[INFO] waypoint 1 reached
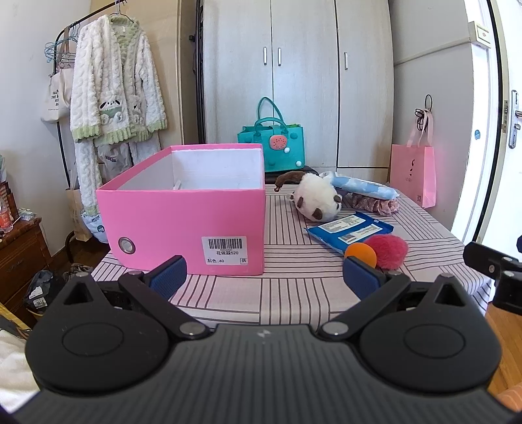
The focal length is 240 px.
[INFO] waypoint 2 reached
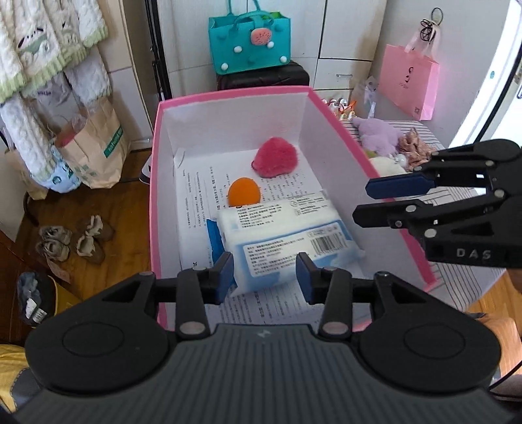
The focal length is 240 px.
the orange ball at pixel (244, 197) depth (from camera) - 11.0 inches
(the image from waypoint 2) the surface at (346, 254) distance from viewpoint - 9.6 inches
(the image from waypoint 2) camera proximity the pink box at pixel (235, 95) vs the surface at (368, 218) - The surface at (368, 218)
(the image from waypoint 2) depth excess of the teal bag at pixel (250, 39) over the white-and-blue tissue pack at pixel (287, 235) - 18.4 inches
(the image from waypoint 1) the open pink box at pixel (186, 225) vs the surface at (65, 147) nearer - The open pink box at pixel (186, 225)
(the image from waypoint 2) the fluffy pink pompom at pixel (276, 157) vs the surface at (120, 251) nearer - The fluffy pink pompom at pixel (276, 157)
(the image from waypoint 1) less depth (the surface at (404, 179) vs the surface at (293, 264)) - The surface at (293, 264)
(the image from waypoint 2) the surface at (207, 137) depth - 13.1 inches
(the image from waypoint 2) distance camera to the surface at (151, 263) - 5.9 inches
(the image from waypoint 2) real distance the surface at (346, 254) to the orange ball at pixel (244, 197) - 5.2 inches
